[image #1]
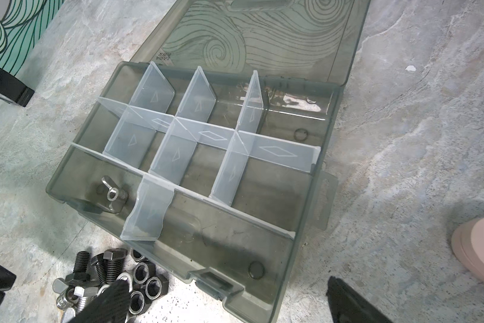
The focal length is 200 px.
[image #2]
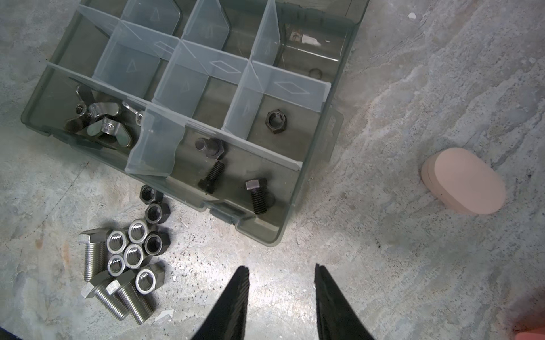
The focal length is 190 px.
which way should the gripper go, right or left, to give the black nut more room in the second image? right
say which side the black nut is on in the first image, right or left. left
